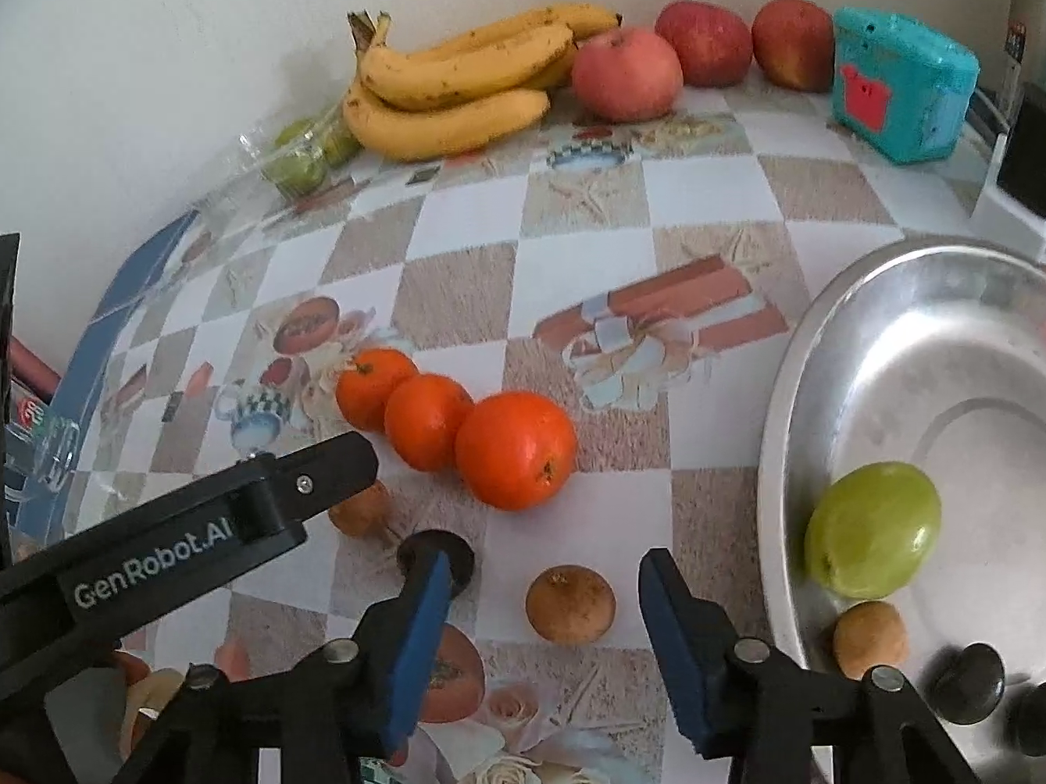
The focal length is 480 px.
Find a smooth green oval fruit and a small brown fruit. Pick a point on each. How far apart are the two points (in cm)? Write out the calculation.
Smooth green oval fruit: at (872, 529), depth ≈ 10.4 cm
Small brown fruit: at (569, 601), depth ≈ 13.1 cm
Difference across the image ≈ 8.3 cm
Depth difference = 13.1 − 10.4 = 2.7 cm
Total distance = √(difference across the image² + depth difference²) = √(8.3² + 2.7²) = 8.7 cm
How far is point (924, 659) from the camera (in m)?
0.107
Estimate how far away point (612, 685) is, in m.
0.137
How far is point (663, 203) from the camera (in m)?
0.216
